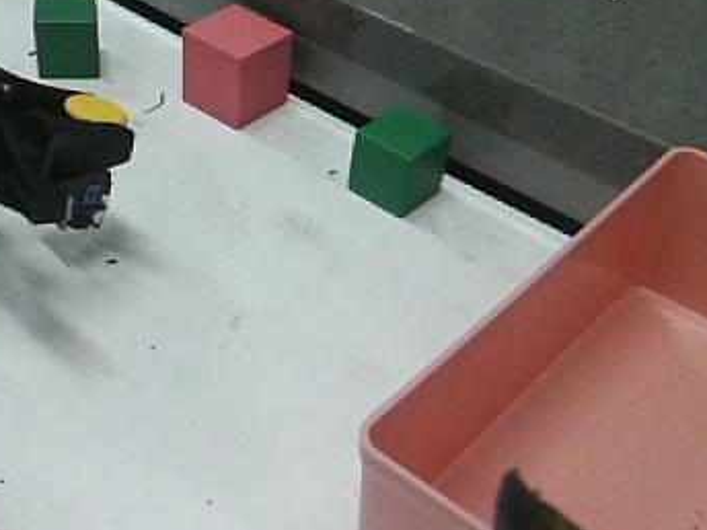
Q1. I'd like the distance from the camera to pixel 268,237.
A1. 675 mm from the camera.

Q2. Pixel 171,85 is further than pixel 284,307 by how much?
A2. I'd say 175 mm.

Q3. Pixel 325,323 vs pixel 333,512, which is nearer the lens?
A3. Closer: pixel 333,512

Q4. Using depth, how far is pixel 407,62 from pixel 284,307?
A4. Roughly 209 mm.

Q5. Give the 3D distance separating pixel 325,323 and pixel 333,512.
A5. I get 139 mm.

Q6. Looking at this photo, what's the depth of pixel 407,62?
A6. Roughly 724 mm.

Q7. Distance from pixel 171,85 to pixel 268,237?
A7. Looks like 198 mm.

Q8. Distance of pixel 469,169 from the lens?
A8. It's roughly 741 mm from the lens.

